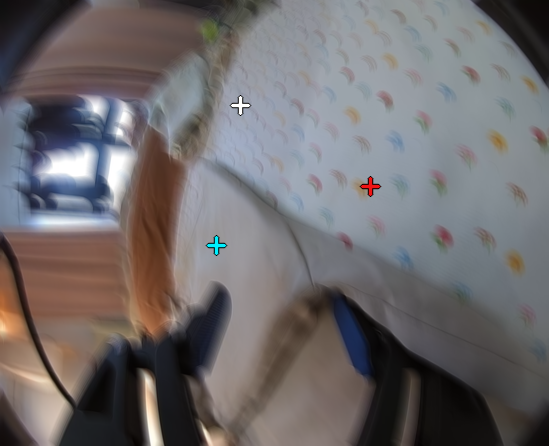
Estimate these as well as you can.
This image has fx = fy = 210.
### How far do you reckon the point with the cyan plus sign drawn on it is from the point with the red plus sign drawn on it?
~22.2 centimeters.

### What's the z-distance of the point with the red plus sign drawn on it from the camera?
~9.9 centimeters.

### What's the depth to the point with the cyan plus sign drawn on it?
~27.6 centimeters.

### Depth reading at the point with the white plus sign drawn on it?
~25.1 centimeters.

